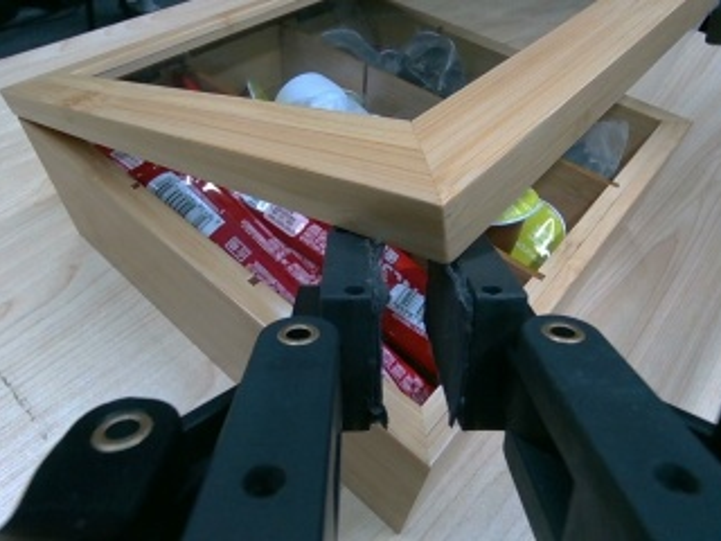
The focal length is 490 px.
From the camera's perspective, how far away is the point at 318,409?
0.061 m

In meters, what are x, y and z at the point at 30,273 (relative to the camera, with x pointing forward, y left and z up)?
(0.253, 0.170, -0.002)

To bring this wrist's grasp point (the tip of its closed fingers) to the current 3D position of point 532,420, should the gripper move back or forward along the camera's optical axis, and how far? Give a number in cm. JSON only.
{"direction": "back", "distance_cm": 3.7}

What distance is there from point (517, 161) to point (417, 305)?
0.090 metres

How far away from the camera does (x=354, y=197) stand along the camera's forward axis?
0.097 meters

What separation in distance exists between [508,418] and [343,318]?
0.033 metres

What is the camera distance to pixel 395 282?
18.9 centimetres

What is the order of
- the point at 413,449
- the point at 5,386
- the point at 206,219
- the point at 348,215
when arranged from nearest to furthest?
the point at 348,215, the point at 413,449, the point at 206,219, the point at 5,386

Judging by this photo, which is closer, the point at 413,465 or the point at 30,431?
the point at 413,465

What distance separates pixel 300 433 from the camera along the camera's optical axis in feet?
0.187

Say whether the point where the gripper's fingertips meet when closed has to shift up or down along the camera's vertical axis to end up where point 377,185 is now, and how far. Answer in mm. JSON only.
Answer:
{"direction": "up", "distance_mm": 18}

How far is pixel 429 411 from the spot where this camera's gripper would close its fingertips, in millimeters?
46

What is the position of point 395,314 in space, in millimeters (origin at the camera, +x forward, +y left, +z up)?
(183, -13, -16)

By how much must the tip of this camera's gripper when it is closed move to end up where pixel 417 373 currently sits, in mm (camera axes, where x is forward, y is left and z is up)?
(68, -10, -36)

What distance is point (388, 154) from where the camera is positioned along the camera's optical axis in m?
0.099

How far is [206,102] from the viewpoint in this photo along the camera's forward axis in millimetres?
144

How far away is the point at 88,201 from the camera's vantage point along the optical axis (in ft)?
0.716

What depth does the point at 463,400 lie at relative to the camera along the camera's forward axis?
86mm

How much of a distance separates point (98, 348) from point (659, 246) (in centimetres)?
31.2

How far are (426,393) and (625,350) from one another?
0.125 metres

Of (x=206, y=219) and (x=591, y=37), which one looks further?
(x=206, y=219)

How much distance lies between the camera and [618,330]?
24.8 centimetres

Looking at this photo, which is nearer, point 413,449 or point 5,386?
point 413,449

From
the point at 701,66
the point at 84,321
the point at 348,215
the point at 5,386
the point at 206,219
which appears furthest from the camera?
the point at 701,66

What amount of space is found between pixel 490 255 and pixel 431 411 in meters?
0.061

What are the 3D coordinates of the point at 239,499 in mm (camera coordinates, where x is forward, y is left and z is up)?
(49, 12, -23)

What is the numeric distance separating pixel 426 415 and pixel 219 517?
0.096 m
